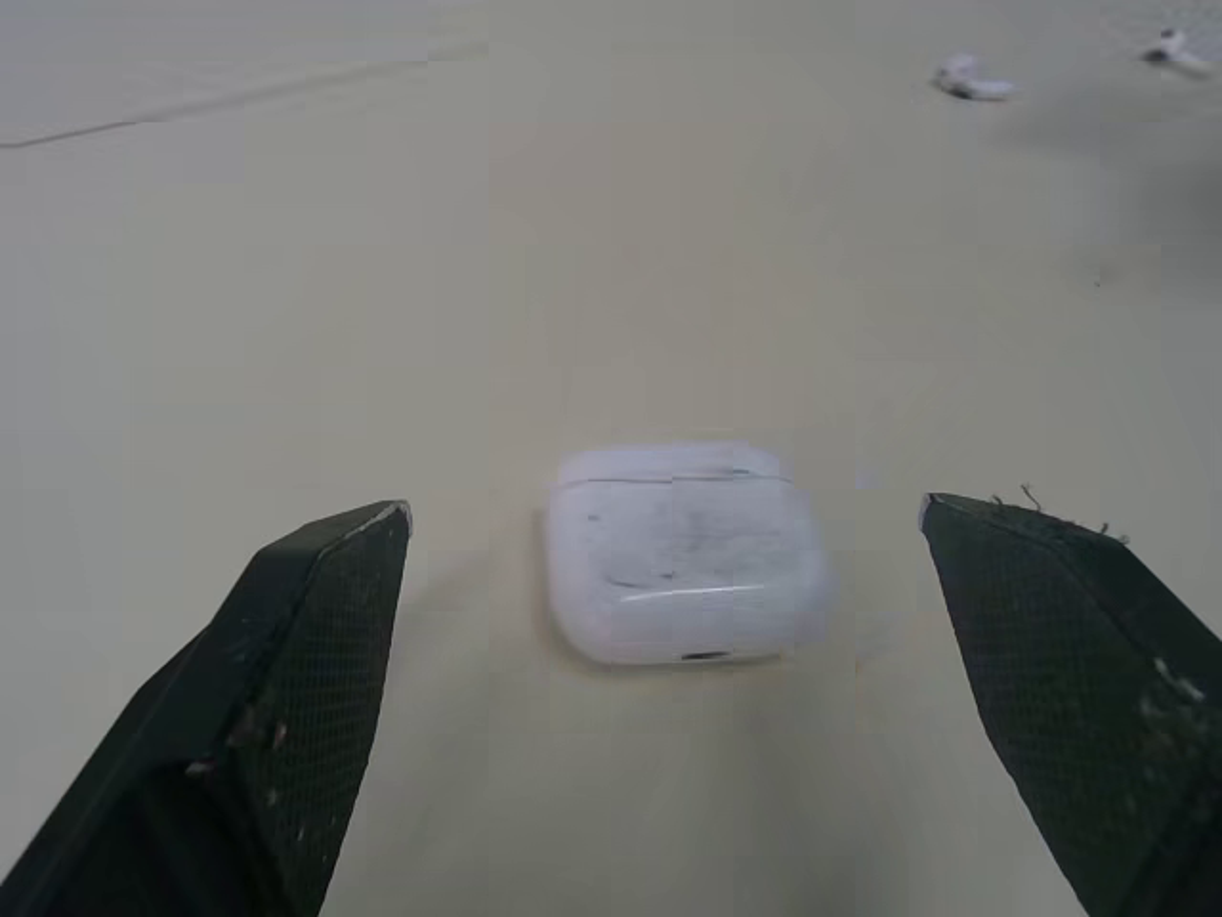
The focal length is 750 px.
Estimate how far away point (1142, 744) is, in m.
0.063
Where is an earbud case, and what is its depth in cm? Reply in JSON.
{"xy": [684, 553], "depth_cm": 13.2}
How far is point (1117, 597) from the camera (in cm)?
6.8
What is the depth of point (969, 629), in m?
0.089
